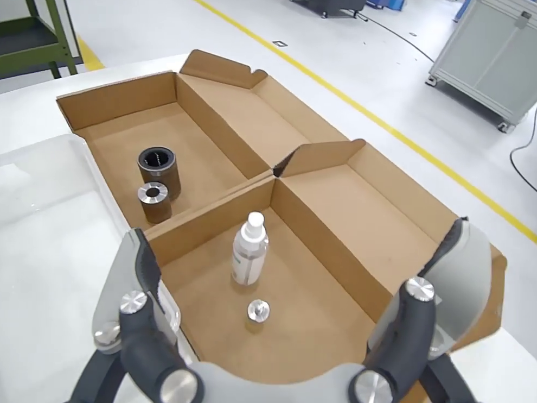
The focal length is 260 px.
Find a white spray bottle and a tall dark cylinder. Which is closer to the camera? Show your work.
White spray bottle: pixel (249, 251), depth ≈ 28.1 cm
Tall dark cylinder: pixel (158, 167), depth ≈ 35.6 cm
Comparison: 28.1 < 35.6
Closer: white spray bottle
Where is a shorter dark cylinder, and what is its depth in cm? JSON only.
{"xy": [155, 201], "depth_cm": 34.8}
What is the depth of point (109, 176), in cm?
41.2
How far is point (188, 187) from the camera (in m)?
0.430
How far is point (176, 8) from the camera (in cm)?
216.9
